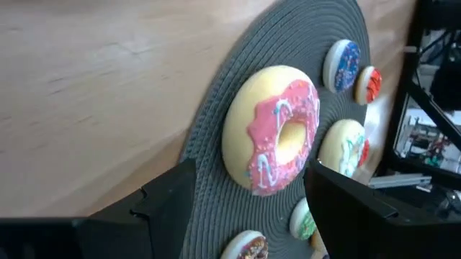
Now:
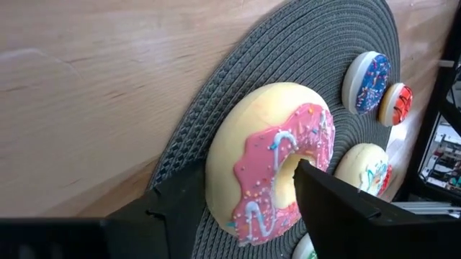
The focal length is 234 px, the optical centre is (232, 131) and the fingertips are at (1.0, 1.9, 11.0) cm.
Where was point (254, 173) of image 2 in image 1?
[263, 131]
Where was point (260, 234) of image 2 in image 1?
[268, 183]
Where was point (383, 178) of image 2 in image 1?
[361, 149]
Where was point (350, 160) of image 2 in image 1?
[333, 133]
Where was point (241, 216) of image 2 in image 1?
[255, 166]
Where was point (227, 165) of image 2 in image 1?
[242, 125]
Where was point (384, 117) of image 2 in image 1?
[359, 96]
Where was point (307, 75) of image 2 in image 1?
[295, 60]
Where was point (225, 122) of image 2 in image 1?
[237, 96]
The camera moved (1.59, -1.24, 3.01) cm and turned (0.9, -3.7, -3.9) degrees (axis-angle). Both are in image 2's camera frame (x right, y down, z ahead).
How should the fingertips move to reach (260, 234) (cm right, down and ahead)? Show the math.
Same point in image 1: (268, 183)
Lens distortion: small
Without the rotation = (268, 183) rotated by (-0.9, 3.7, 3.9) degrees = (280, 190)
Shift in y = 190 - 234 = -44 px
Pixels from centre = 190 - 131 = 59 px
Depth = (focal length * move down - pixels from centre * move ahead) / shift = (234 * (-1.24) - 59 * 3.01) / (-44) = (-290.16 - 177.59) / (-44) = -467.75 / (-44) = 10.6 cm
Right of the camera = (x - centre x) * depth / focal length = (260 - 232) * 10.6 / 234 = 1.3 cm
Down from the camera = (y - centre y) * depth / focal length = (234 - 131) * 10.6 / 234 = 4.7 cm
Offset = (right, down, depth) - fingertips = (1.3, 4.7, 10.6) - (1.0, 1.9, 11.0) = (0.3, 2.8, -0.4) cm
Between the fingers? no
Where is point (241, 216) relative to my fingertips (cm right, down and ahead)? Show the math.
Same point in image 1: (255, 166)
Lens distortion: small
Without the rotation = (255, 166) rotated by (-0.9, 3.7, 3.9) degrees = (268, 172)
Shift in y = 172 - 216 = -44 px
Pixels from centre = 172 - 131 = 41 px
Depth = (focal length * move down - pixels from centre * move ahead) / shift = (234 * (-1.24) - 41 * 3.01) / (-44) = (-290.16 - 123.41) / (-44) = -413.57 / (-44) = 9.4 cm
Right of the camera = (x - centre x) * depth / focal length = (241 - 232) * 9.4 / 234 = 0.4 cm
Down from the camera = (y - centre y) * depth / focal length = (216 - 131) * 9.4 / 234 = 3.4 cm
Offset = (right, down, depth) - fingertips = (0.4, 3.4, 9.4) - (1.0, 1.9, 11.0) = (-0.6, 1.5, -1.6) cm
Between the fingers? yes
